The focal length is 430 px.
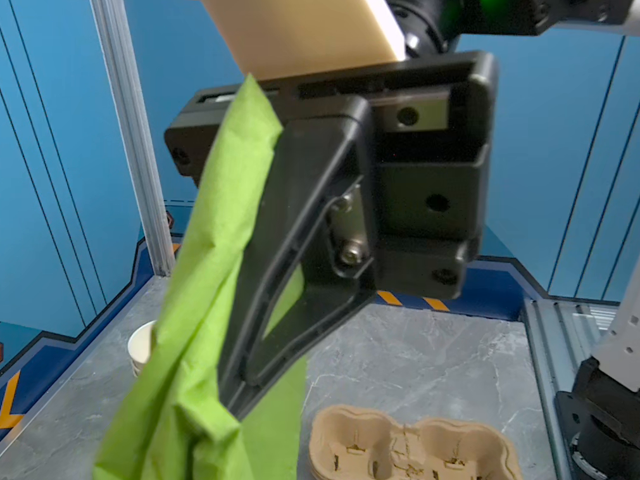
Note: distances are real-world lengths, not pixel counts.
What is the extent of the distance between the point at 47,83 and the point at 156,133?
9.63 inches

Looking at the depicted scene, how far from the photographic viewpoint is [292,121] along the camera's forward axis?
0.130 meters

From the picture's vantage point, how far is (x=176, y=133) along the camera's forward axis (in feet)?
0.477

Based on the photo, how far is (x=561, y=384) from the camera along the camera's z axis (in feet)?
2.224

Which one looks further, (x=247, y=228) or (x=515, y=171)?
(x=515, y=171)

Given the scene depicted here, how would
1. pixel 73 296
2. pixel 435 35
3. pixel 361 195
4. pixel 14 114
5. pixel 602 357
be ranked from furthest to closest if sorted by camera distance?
pixel 73 296, pixel 14 114, pixel 602 357, pixel 435 35, pixel 361 195

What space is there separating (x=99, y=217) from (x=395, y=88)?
30.71 inches

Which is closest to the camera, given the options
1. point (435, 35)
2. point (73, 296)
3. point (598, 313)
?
point (435, 35)

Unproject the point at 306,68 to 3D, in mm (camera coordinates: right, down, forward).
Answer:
(-6, -49, 140)

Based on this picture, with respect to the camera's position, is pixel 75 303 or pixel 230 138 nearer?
pixel 230 138

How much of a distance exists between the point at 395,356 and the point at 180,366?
664 mm

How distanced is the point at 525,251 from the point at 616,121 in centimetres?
20.3

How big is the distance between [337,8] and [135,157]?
84.0 centimetres

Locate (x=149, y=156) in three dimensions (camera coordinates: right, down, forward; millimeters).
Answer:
(-364, -168, 866)

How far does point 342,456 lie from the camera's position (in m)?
0.534

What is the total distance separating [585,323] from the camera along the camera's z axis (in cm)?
79.4

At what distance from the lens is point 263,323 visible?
0.113m

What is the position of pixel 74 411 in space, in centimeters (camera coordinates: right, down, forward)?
(-38.8, 25.4, 58.5)

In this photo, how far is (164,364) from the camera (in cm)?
9.2

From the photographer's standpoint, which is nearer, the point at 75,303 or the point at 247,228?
the point at 247,228

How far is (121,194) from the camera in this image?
836 millimetres

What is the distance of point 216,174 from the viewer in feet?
0.364

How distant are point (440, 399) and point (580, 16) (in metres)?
0.528
